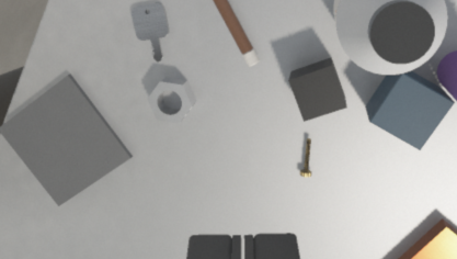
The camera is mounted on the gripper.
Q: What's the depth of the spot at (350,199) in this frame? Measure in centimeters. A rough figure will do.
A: approximately 44 centimeters
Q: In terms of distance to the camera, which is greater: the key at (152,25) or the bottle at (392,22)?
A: the key
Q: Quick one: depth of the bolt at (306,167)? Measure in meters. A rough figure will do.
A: approximately 0.43 meters
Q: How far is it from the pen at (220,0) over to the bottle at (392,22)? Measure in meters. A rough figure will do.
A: approximately 0.17 meters
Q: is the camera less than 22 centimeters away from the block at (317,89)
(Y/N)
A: N
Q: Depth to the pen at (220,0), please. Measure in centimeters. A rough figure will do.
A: approximately 40 centimeters
